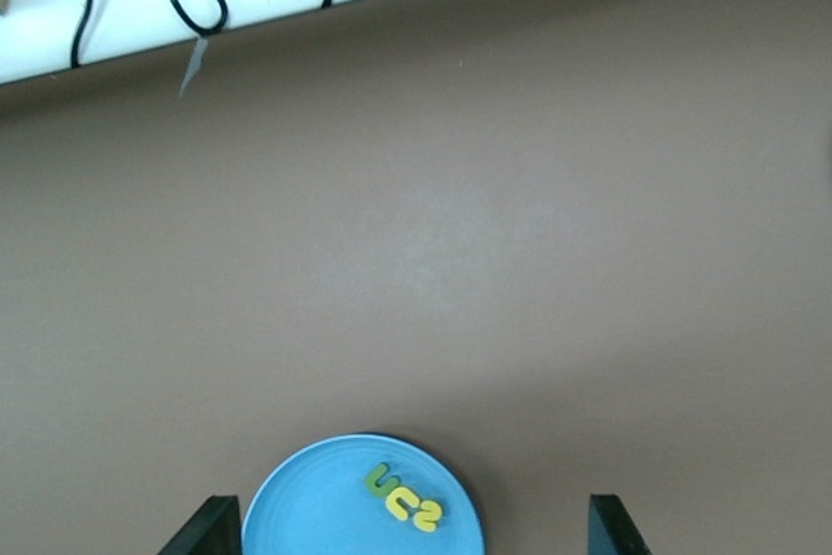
(1) my fingertips and the blue plate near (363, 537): how far apart (centimeters)?
Solution: ~36.7 cm
